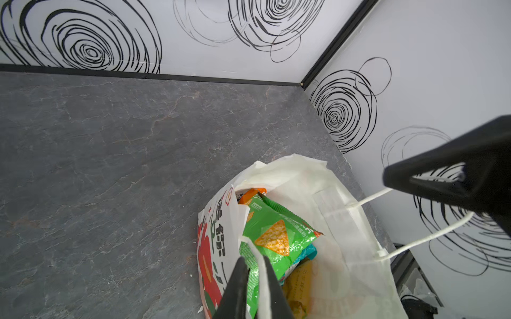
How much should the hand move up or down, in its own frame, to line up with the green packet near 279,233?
Down: 8.3 centimeters.

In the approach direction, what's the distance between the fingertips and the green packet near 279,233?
Roughly 9.5 centimeters.

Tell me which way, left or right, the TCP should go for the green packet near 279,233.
Right.

